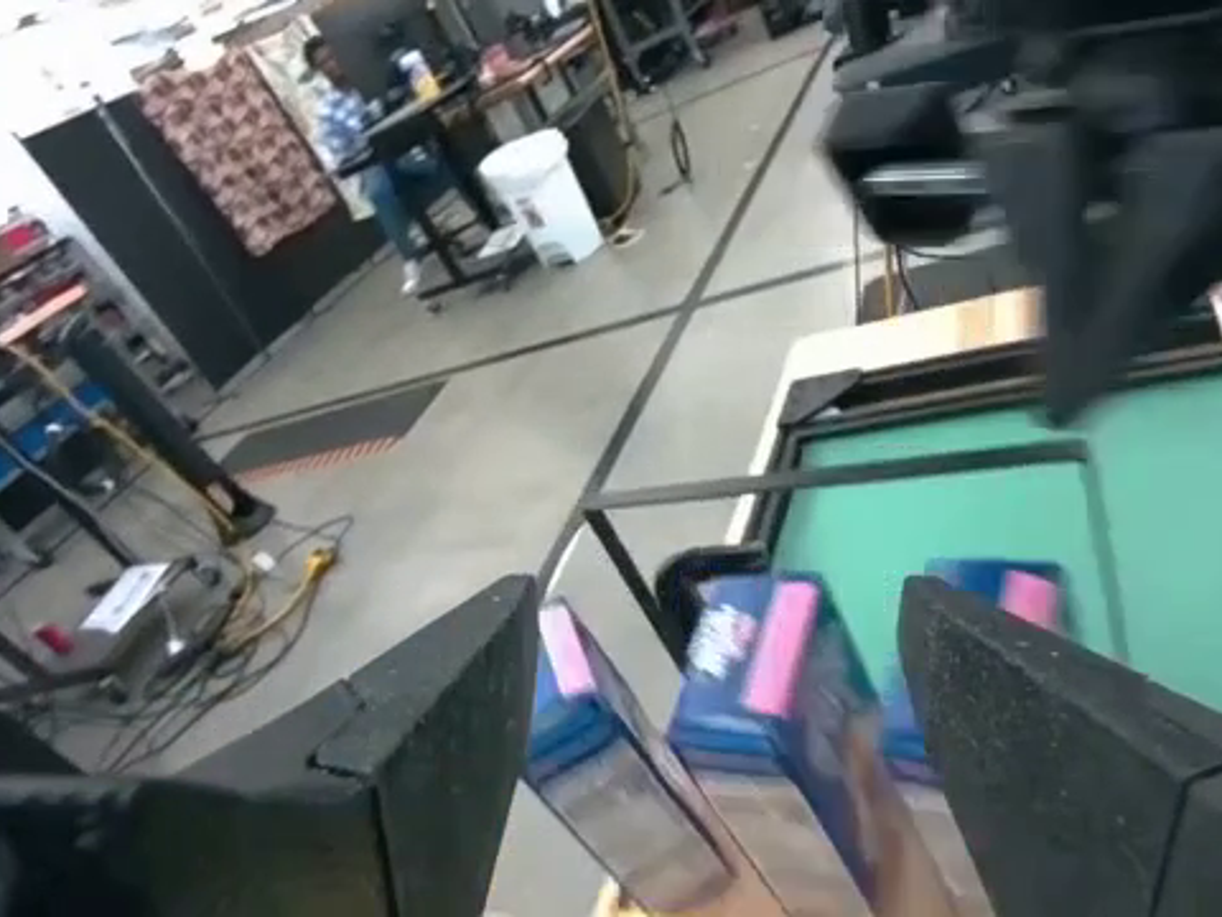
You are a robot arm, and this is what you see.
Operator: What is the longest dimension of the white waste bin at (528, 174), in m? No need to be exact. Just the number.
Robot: 0.6
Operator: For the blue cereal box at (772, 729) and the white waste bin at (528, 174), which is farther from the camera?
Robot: white waste bin
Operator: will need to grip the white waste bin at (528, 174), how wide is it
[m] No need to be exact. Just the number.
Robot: 0.4
